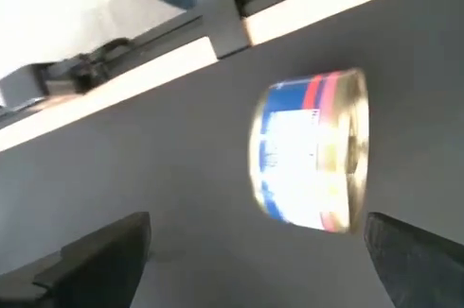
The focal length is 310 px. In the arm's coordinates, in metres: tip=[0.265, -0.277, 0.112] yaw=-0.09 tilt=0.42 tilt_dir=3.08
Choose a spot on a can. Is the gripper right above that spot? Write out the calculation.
Can: pixel (311, 149)
Where the gripper would land: (290, 187)
Gap right in the image: about 0.007 m
Gap up in the image: about 0.019 m
Image right, in the arm's axes = (cos(yaw), sin(yaw)) = (cos(-0.09), sin(-0.09)) = (0.996, -0.090)
Image up, in the arm's axes = (-sin(yaw), cos(yaw)) = (0.090, 0.996)
Move = gap right * image right + gap up * image up = 0.007 * (0.996, -0.090) + 0.019 * (0.090, 0.996) = (0.009, 0.018) m
New position = tip + move = (0.265, -0.277) + (0.009, 0.018) = (0.274, -0.259) m
Distance to move = sqrt(0.009^2 + 0.018^2) = 0.02012 m
Lined up (within 0.02 m)? 0.02012 >= 0.02, so no
